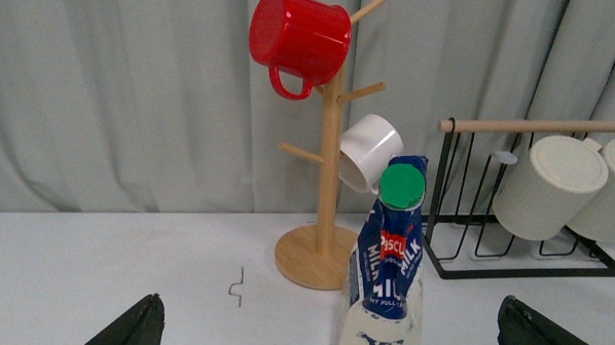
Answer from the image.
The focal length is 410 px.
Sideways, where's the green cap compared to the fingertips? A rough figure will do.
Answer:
Around 3 inches to the right.
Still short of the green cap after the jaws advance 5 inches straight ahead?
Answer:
Yes
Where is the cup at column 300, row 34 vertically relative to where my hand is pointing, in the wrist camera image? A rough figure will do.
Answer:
Jog 1 inch up.
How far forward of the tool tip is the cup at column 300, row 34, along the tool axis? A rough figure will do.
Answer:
That'd be 12 inches.
